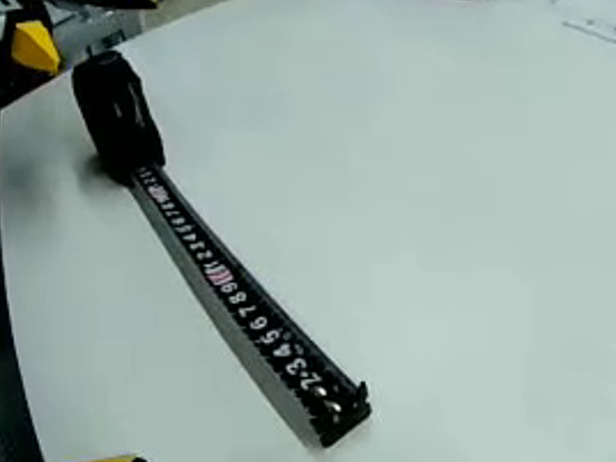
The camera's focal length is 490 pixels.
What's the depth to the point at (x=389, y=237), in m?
0.244 m

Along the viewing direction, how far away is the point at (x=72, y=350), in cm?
22.9 cm

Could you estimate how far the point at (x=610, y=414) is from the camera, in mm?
153 mm

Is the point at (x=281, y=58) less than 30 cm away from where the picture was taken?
nope

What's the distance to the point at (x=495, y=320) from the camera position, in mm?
196 mm

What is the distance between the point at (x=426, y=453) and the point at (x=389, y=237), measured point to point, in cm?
11.4 cm

